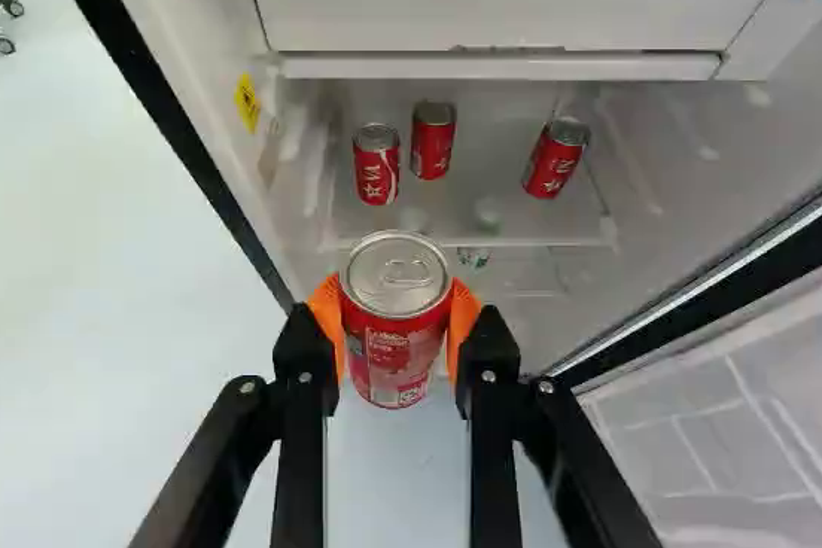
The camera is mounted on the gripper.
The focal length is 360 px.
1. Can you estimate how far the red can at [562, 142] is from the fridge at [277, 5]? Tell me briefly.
Around 34.1 cm, point to point.
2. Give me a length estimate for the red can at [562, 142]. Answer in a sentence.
It measures roughly 10.7 cm.
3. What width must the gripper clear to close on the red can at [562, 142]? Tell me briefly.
Probably around 5.3 cm.
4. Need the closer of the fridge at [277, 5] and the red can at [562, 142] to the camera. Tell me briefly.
The fridge, by the look of it.
